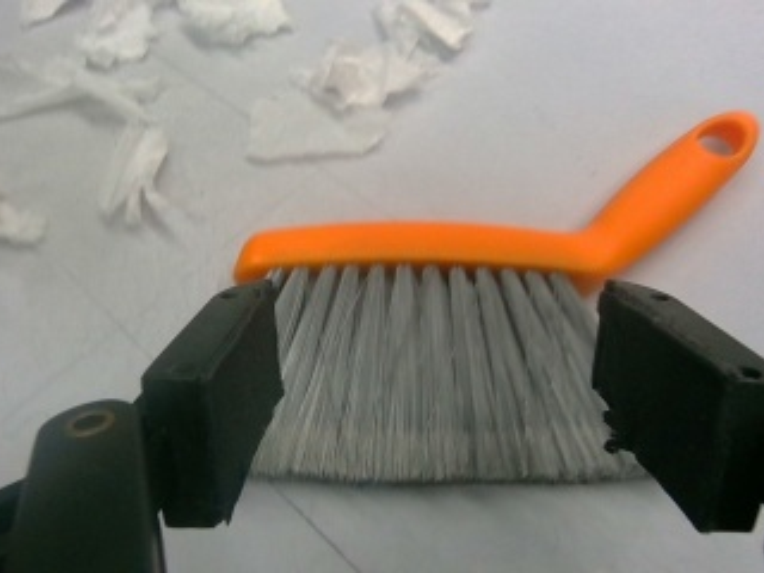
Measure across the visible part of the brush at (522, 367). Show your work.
Actual size ≈ 7.8 cm
Endpoints: (486, 224), (552, 481)
Apparent size = √((552 - 486)² + (481 - 224)²) = 265 px
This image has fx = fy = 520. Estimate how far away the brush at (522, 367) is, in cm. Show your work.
Depth = focal length × actual size / apparent size = 520 × 7.8 / 265 = 15.3 cm
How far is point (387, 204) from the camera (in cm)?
19.4
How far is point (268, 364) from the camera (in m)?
0.092
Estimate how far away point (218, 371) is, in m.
0.071
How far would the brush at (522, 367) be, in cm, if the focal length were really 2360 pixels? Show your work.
Depth = focal length × actual size / apparent size = 2360 × 7.8 / 265 = 69.5 cm
